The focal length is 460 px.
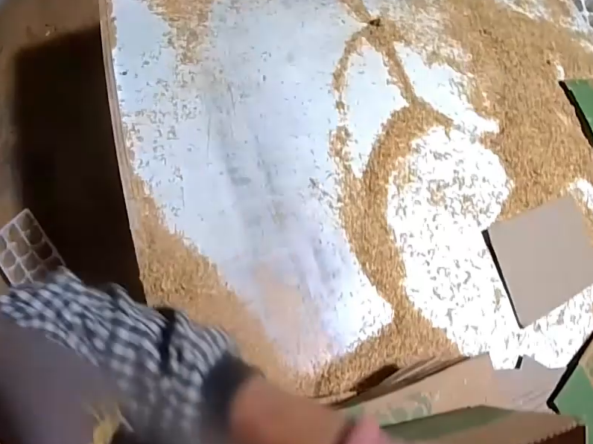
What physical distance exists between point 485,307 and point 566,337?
0.632 feet

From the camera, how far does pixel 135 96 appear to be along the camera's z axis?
2.216 feet

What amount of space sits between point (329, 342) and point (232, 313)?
14.2 cm

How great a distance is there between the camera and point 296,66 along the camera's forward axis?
2.455ft

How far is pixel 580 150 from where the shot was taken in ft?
2.660

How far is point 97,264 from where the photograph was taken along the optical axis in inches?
45.61

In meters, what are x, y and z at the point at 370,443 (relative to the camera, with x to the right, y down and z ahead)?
(0.040, 0.118, 0.222)

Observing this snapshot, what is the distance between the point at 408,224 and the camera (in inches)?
27.57

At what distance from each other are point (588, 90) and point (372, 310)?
736 mm

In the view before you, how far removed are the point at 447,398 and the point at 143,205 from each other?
0.477m

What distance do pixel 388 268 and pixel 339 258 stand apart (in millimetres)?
78

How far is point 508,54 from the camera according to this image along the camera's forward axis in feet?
2.749

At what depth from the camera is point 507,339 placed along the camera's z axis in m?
0.671

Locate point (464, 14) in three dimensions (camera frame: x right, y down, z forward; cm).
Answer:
(36.4, -44.5, 86.4)

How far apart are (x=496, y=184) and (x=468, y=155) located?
73mm

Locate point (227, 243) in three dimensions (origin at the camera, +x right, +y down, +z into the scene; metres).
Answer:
(-0.097, 0.031, 0.636)

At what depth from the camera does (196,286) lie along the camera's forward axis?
59.7cm

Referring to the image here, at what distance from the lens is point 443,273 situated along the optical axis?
2.254 feet
